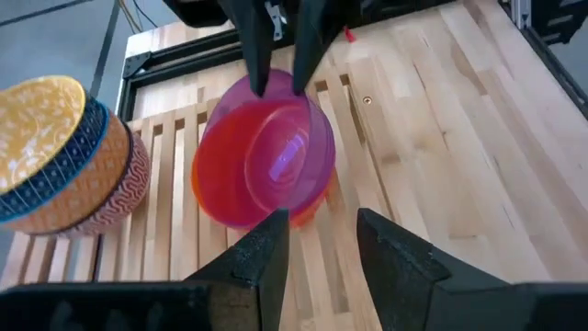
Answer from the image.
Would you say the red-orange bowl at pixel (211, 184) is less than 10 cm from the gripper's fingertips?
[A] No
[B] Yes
A

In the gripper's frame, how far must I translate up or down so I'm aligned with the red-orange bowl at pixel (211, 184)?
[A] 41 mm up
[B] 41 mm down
B

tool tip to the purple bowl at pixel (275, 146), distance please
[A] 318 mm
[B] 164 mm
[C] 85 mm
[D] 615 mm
B

